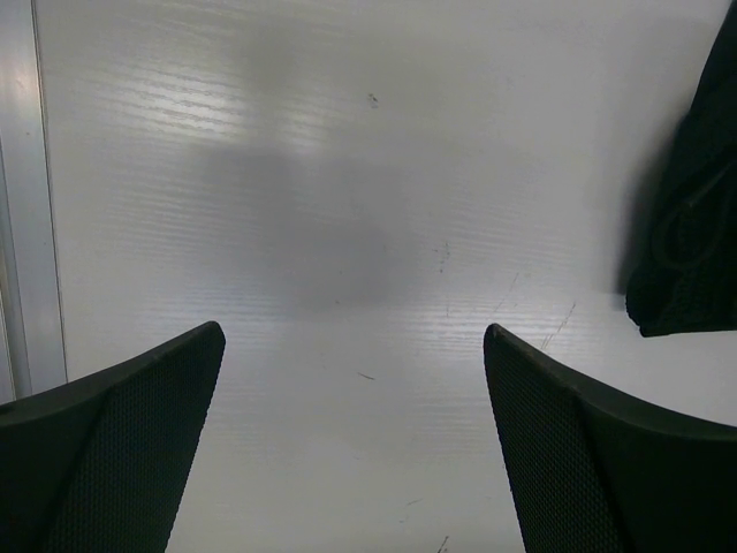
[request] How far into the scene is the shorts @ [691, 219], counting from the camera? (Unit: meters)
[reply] 0.261
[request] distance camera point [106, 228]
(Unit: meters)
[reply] 0.234
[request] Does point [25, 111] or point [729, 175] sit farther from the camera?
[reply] point [729, 175]
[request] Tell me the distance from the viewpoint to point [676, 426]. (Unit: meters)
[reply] 0.067
